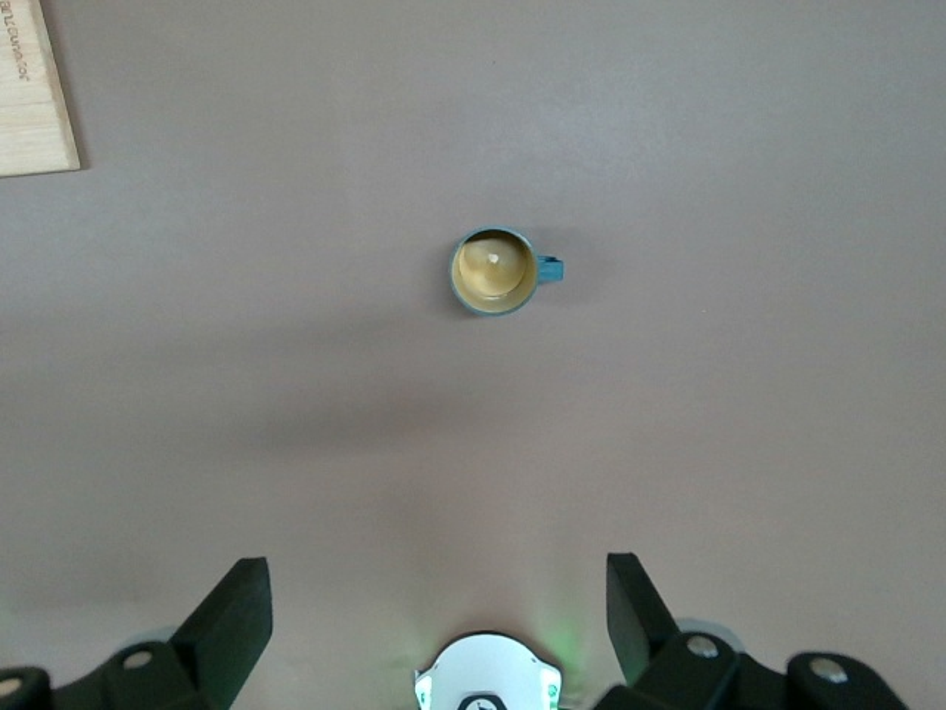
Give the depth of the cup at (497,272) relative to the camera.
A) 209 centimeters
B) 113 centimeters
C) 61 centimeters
C
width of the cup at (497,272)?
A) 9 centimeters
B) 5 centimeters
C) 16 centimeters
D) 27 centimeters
A
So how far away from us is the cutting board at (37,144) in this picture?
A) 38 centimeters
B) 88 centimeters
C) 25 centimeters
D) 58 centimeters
D
